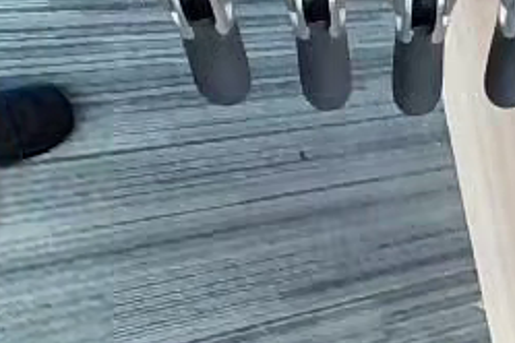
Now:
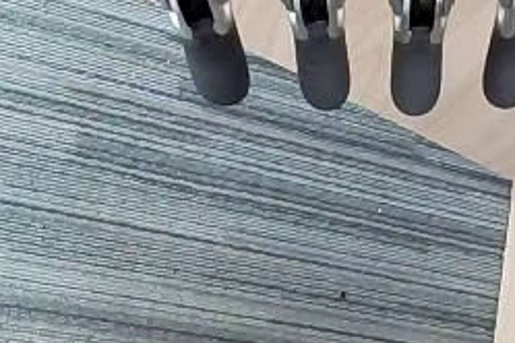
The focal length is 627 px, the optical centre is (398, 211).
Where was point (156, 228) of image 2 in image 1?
[93, 151]
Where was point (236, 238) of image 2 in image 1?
[178, 134]
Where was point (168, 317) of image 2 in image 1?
[145, 231]
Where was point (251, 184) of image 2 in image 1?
[169, 76]
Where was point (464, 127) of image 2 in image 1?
out of view
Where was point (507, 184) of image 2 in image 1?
out of view
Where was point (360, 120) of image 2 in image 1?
out of view
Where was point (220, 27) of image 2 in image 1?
on the gripper
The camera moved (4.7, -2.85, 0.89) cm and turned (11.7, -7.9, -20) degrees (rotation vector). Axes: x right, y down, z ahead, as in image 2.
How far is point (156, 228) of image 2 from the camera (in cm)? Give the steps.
In image 1: (93, 151)
Lens distortion: small
With the camera's turn undone = (93, 151) rotated by (-11.7, 7.9, 20) degrees = (210, 197)
Parallax in x = 210 - 156 = 54 px
Pixels from centre = 210 - 398 = -188 px
Depth = (focal length * move right - pixels from centre * move ahead) / parallax = (627 * 4.7 - (-188) * 0.89) / 54 = (2946.9 - (-167.32)) / 54 = 3114.22 / 54 = 57.7 cm
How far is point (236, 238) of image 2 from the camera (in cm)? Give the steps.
In image 1: (178, 134)
Lens distortion: small
With the camera's turn undone = (178, 134) rotated by (-11.7, 7.9, 20) degrees = (288, 208)
Parallax in x = 288 - 236 = 52 px
Pixels from centre = 288 - 398 = -110 px
Depth = (focal length * move right - pixels from centre * move ahead) / parallax = (627 * 4.7 - (-110) * 0.89) / 52 = (2946.9 - (-97.9)) / 52 = 3044.8 / 52 = 58.6 cm
